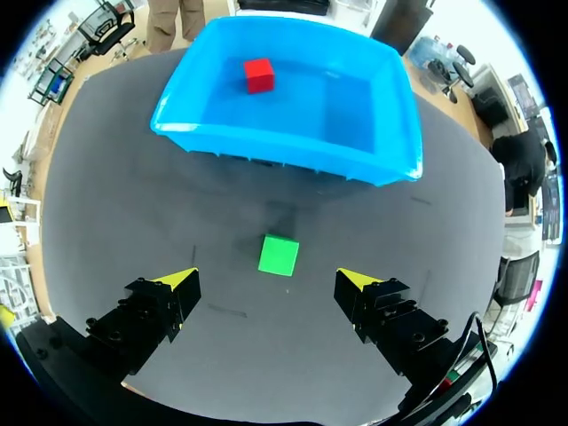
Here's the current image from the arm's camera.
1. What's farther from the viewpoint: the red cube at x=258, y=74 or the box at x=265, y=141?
red cube
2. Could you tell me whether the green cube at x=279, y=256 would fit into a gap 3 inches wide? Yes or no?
Yes
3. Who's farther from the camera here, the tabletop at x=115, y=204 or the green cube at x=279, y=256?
tabletop
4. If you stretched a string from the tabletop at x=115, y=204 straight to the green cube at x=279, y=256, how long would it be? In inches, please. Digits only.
8.5
